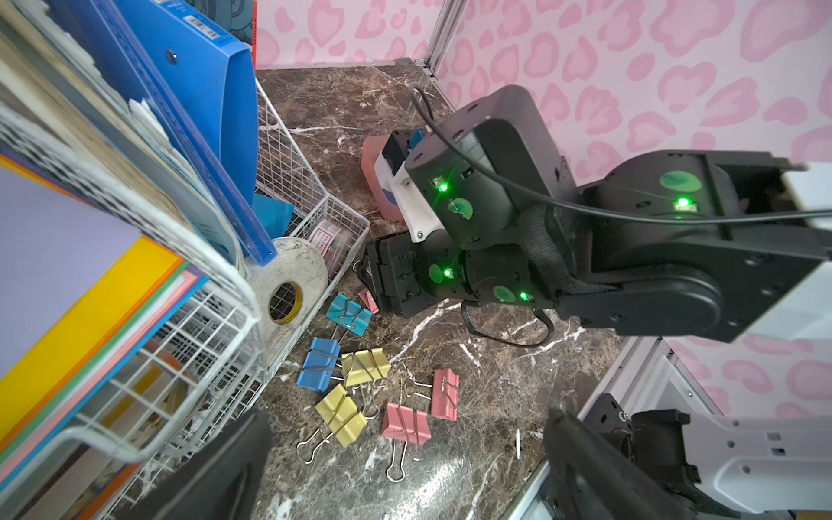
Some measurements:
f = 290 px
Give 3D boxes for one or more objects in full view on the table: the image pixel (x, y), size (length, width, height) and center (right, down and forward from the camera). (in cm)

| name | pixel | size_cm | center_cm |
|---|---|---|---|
| yellow binder clip | [339, 411] | [6.8, 4.9, 3.5] | [-8.7, 16.0, 29.4] |
| blue binder clip | [316, 374] | [5.0, 3.3, 2.8] | [-10.6, 10.7, 31.9] |
| pink binder clip | [407, 425] | [6.8, 5.2, 2.7] | [-1.5, 18.7, 31.8] |

